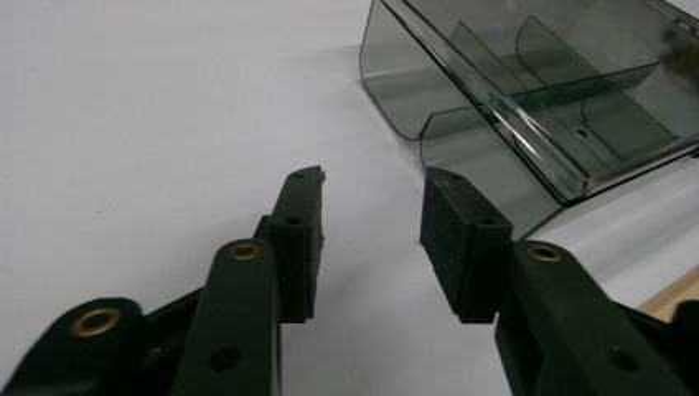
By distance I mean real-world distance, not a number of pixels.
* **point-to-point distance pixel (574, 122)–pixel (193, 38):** 21.6 centimetres.
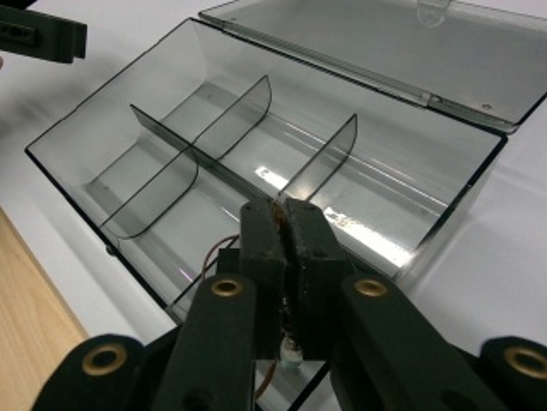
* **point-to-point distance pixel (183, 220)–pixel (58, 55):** 12.2 centimetres.
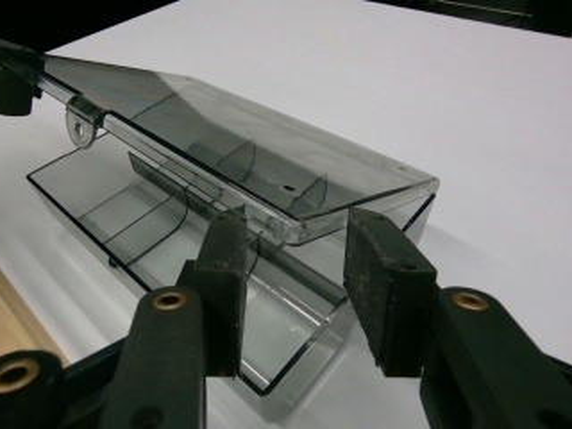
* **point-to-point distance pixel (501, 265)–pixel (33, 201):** 29.6 centimetres.
